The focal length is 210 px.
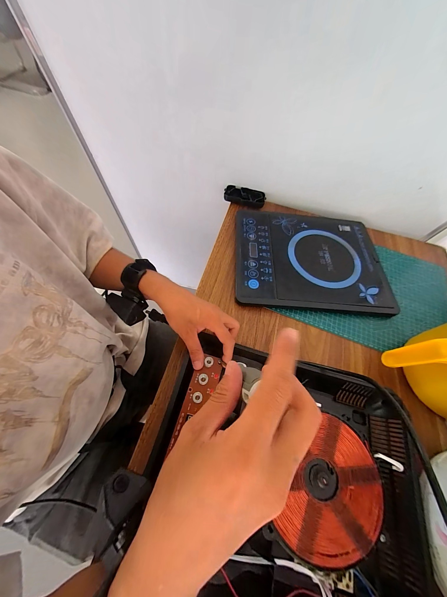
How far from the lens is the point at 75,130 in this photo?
1.829 ft

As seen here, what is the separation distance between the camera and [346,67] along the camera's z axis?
269mm

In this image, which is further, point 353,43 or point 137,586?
point 353,43

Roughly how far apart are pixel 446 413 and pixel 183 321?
0.444m

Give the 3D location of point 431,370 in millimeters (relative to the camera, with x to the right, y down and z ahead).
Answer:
(328, 114, 334)

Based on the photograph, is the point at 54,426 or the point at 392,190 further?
the point at 392,190

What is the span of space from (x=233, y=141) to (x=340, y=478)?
2.059 ft

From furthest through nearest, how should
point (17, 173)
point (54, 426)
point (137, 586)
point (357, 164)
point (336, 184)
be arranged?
point (336, 184)
point (357, 164)
point (54, 426)
point (17, 173)
point (137, 586)

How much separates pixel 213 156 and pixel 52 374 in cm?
57.5

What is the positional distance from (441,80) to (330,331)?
1.353 feet

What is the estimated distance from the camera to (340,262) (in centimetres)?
48.7

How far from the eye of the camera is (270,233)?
517 millimetres

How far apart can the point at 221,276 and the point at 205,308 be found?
0.536ft

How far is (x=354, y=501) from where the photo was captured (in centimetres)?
26.0

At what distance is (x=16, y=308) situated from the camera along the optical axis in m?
0.196

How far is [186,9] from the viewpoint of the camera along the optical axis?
257mm

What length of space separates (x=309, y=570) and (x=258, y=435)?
0.869ft

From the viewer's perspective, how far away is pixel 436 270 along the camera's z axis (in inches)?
20.87

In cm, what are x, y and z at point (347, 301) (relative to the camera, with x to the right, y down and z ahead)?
(25.9, 0.5, 44.1)

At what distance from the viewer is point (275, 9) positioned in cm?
17.5

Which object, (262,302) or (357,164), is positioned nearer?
(262,302)

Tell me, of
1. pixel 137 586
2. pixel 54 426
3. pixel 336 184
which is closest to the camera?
pixel 137 586

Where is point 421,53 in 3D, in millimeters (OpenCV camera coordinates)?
(251, -310, 268)
